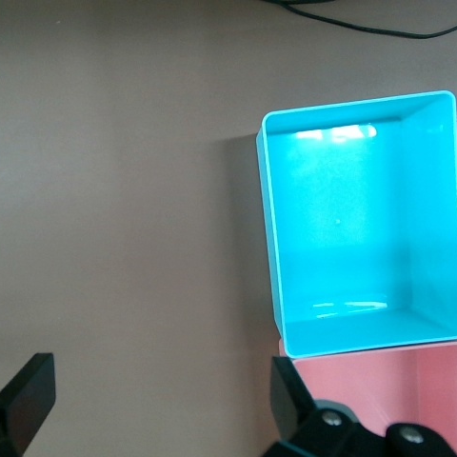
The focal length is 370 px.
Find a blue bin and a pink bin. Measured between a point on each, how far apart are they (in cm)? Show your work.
Blue bin: at (360, 175), depth ≈ 56.2 cm
Pink bin: at (419, 385), depth ≈ 59.0 cm
Difference across the image ≈ 35.2 cm
Depth difference = 59.0 − 56.2 = 2.8 cm
Distance = √(difference across the image² + depth difference²) = √(35.2² + 2.8²) = 35.3 cm
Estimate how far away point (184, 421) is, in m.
0.595
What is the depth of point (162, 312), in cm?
58.0
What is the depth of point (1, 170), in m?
0.560
